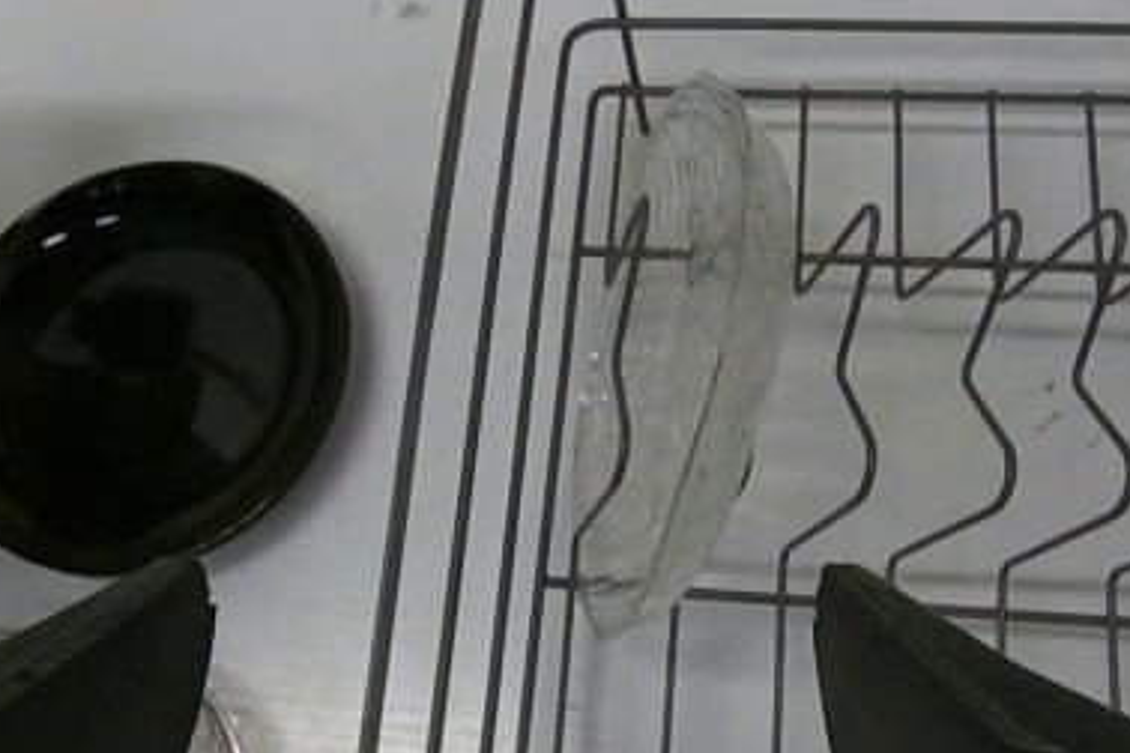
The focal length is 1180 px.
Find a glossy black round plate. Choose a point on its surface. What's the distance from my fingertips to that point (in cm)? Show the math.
Where the fingertips would meet: pixel (506, 590), depth ~ 14.9 cm
Glossy black round plate: pixel (177, 297), depth ~ 41.4 cm
Forward = object depth - fingertip depth = 41.4 - 14.9 = 26.5 cm
Right of the fingertips ~ -12.6 cm
Down from the fingertips ~ -6.9 cm
Straight-line distance = sqrt(forward**2 + right**2 + down**2) = sqrt(26.5**2 + (-12.6)**2 + (-6.9)**2) = 30.1 cm
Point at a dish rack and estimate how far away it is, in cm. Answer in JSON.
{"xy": [1113, 91], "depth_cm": 39.6}
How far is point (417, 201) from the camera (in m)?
0.42
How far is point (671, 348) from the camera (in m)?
0.39
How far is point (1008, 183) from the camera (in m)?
0.39
